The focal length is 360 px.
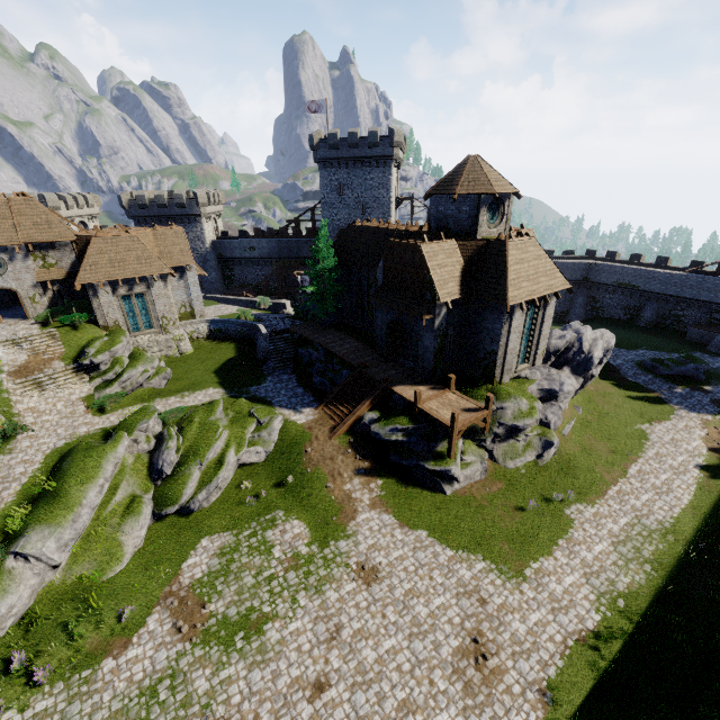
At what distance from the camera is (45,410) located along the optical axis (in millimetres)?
24203

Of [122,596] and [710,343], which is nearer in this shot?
[122,596]

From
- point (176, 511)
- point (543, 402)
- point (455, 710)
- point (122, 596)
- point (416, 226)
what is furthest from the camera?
point (416, 226)

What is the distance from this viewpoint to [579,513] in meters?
19.7

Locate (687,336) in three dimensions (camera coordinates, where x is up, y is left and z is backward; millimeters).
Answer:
(2655, -37747, -41438)

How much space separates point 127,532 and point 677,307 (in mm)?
58000

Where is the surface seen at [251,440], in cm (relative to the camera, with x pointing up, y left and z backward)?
(-517, 698, -2316)

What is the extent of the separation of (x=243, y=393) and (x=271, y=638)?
55.9 feet

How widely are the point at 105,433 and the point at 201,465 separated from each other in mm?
7386

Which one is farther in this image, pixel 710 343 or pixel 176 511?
pixel 710 343

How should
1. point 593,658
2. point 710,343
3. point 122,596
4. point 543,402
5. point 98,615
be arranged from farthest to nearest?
point 710,343 → point 543,402 → point 122,596 → point 98,615 → point 593,658

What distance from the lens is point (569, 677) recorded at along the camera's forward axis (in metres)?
13.2

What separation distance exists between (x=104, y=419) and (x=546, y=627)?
27.4 meters

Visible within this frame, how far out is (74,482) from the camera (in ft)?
57.0

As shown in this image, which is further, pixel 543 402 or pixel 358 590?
pixel 543 402

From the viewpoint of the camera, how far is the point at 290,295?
58.2 metres

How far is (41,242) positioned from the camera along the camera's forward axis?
28469mm

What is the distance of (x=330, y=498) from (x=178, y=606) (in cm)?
844

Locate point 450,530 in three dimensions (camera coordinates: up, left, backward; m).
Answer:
(-8.92, -4.74, -18.84)

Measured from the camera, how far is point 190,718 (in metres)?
12.3

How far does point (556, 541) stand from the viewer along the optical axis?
18.2 meters

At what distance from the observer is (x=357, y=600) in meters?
15.8

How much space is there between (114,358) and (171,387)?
15.0ft
